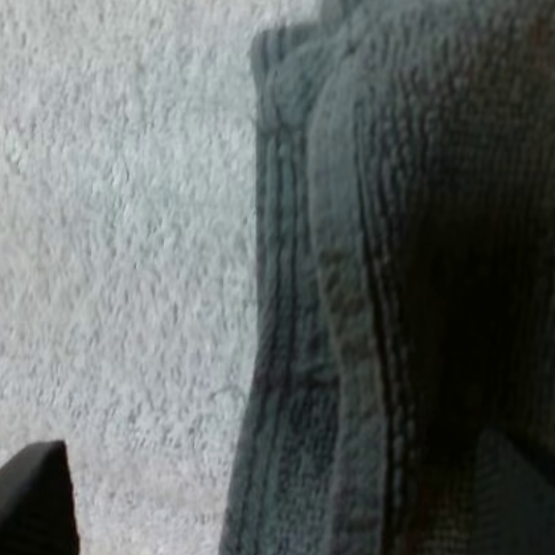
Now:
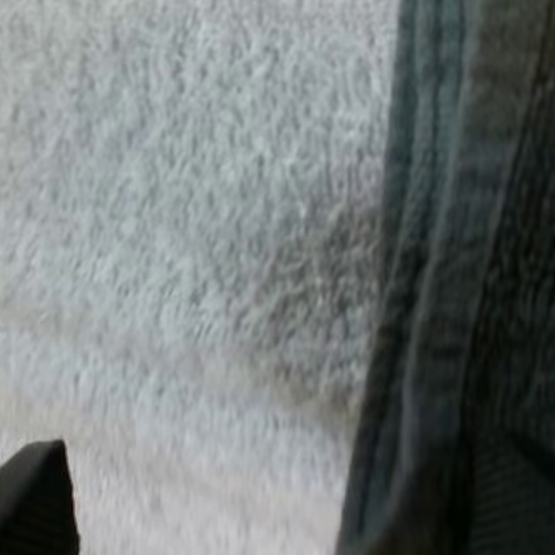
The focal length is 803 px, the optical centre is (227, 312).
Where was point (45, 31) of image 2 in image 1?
[10, 209]
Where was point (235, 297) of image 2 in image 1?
[162, 416]
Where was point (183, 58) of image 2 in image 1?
[113, 231]
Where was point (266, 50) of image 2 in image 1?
[172, 226]
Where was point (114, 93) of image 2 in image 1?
[64, 256]
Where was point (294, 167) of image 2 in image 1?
[199, 313]
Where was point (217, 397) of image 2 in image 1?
[155, 498]
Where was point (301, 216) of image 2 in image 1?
[207, 350]
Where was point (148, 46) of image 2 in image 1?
[88, 222]
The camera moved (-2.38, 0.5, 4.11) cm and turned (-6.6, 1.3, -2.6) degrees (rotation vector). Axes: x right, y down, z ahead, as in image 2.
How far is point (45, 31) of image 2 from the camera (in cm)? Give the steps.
Match in image 1: (10, 209)
Lens distortion: small
Without the rotation = (10, 209) rotated by (6.6, -1.3, 2.6) degrees = (-8, 102)
Shift in y = 102 - 31 = 71 px
Pixels from centre = 102 - 312 = -210 px
Depth = (focal length * move down - pixels from centre * move ahead) / shift = (803 * 0.5 - (-210) * 4.11) / 71 = (401.5 - (-863.1)) / 71 = 1264.6 / 71 = 17.8 cm
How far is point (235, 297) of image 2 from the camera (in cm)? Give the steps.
Match in image 1: (162, 416)
Lens distortion: small
Without the rotation = (162, 416) rotated by (6.6, -1.3, 2.6) degrees = (142, 320)
Shift in x = 142 - 235 = -93 px
Pixels from centre = 142 - 227 = -85 px
Depth = (focal length * move right - pixels from centre * move ahead) / shift = (803 * (-2.38) - (-85) * 4.11) / (-93) = (-1911.14 - (-349.35)) / (-93) = -1561.79 / (-93) = 16.8 cm
